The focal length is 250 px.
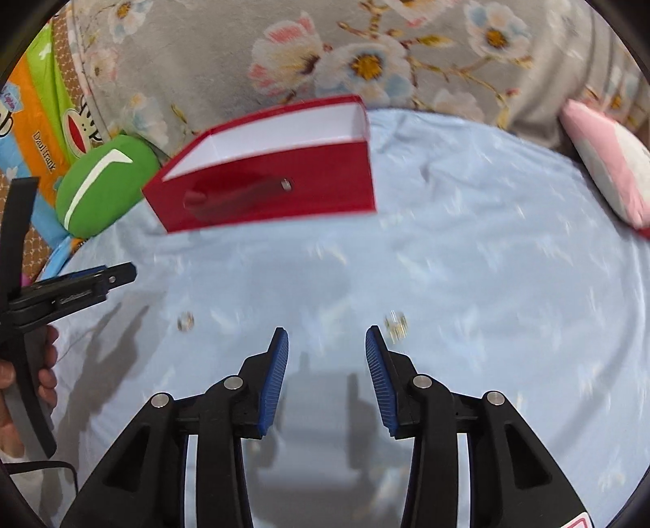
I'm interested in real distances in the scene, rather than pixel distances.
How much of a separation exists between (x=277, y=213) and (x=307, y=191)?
2.03 inches

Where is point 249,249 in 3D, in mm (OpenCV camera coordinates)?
(-87, -27, 275)

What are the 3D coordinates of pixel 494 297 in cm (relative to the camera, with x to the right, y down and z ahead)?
(14.2, 2.1, 17.9)

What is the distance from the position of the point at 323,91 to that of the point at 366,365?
1.830 feet

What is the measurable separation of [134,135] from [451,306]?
0.867 metres

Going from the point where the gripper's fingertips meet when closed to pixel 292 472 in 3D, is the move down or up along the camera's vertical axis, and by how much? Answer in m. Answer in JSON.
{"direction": "down", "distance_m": 0.082}

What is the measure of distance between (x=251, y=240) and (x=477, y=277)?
0.799 feet

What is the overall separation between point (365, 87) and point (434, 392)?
0.578 meters

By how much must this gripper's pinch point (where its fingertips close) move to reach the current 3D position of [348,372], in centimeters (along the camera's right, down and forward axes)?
(1.4, 3.0, 3.1)

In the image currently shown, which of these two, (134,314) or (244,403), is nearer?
(244,403)

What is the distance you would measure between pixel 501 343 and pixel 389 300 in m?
0.098

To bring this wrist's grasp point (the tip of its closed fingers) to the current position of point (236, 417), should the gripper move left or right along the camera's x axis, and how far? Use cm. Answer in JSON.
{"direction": "left", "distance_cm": 2.8}

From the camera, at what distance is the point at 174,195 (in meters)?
0.292

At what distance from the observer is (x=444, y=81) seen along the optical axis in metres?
0.387

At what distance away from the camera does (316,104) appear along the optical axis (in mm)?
394

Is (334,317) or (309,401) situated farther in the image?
(334,317)

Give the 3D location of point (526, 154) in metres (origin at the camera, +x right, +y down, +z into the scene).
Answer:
(0.407, -0.242, 0.349)

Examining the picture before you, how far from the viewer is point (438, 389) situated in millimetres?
71

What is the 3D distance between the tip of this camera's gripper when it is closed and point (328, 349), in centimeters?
4.9

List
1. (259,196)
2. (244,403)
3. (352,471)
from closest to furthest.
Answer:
(244,403) < (352,471) < (259,196)

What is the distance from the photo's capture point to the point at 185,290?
243mm

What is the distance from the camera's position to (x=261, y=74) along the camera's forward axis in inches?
16.44

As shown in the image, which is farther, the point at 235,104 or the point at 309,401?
the point at 235,104

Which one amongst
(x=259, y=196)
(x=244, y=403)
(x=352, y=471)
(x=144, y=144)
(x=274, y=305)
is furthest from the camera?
(x=144, y=144)

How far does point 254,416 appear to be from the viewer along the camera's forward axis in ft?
0.213

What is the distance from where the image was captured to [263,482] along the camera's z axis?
11.0 centimetres

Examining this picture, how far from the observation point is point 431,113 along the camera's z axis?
0.465m
